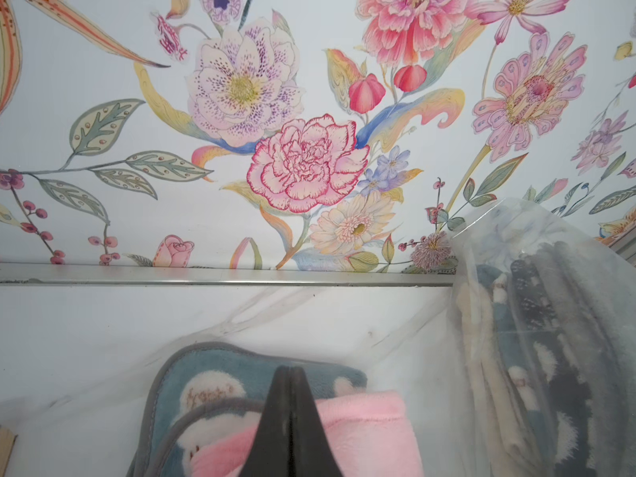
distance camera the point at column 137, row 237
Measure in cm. Approx. 33.0 cm.
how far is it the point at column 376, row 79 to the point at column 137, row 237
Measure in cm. Approx. 34.5 cm.
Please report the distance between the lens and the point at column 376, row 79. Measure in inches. Approx. 11.9 in.
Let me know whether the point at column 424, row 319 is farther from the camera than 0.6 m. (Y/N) N.
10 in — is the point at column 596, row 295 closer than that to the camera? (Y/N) N.
